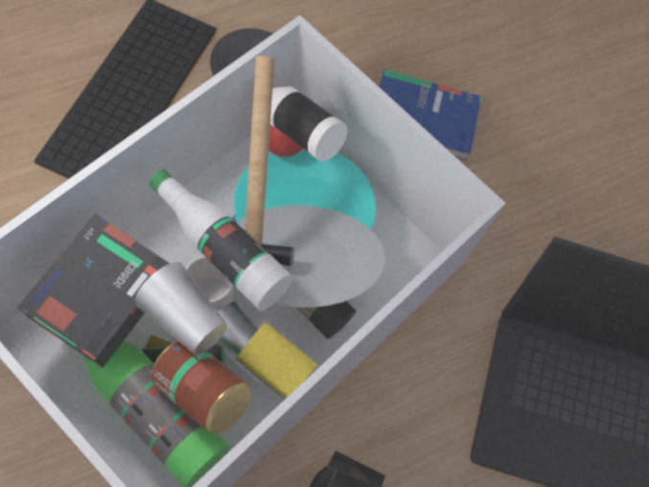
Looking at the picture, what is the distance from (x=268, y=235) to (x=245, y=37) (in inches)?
15.89

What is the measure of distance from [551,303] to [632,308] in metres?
0.11

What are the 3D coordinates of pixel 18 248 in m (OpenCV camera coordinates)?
(-0.388, 0.007, 1.051)

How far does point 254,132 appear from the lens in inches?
42.41

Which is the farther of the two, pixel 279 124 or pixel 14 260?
pixel 279 124

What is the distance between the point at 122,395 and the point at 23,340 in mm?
213

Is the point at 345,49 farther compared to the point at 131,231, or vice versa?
the point at 345,49

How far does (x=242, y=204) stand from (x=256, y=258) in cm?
21.8

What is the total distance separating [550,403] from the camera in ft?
3.96

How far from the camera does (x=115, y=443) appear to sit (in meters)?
1.13

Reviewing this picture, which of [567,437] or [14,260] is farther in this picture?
[567,437]

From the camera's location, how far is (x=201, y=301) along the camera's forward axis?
39.62 inches

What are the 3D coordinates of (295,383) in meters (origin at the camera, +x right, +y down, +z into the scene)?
(-0.040, 0.188, 1.105)

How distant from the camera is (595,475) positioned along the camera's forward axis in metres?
1.17

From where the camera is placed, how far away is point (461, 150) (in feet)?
4.44

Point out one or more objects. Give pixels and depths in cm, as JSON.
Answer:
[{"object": "bottle", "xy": [156, 415], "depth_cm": 103.8}, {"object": "cup", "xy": [182, 308], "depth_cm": 99.5}]

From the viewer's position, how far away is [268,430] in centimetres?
96.6

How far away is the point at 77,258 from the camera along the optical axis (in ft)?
3.44
